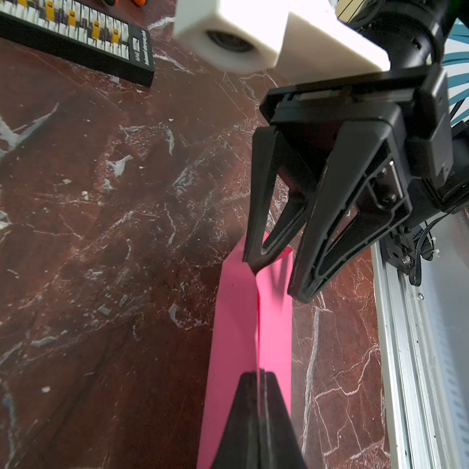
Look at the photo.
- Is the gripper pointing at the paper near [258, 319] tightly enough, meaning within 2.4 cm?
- Yes.
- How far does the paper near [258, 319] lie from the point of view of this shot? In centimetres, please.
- It's 10.4 cm away.
